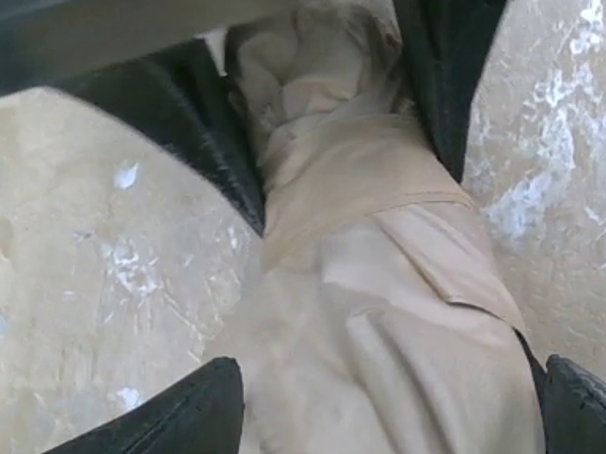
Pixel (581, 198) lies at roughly 8.4 inches from the camera.
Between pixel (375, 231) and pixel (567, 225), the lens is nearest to pixel (375, 231).
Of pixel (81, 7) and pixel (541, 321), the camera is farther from pixel (541, 321).
